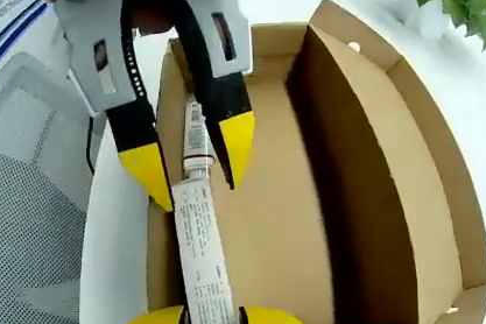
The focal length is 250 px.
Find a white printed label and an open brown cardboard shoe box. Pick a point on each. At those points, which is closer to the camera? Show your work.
White printed label: pixel (202, 239), depth ≈ 15.4 cm
Open brown cardboard shoe box: pixel (386, 157), depth ≈ 12.8 cm
Compare the depths: 12.8 < 15.4
Closer: open brown cardboard shoe box
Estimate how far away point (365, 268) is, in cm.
15.3
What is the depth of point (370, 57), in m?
0.23
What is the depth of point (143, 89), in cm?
10.4
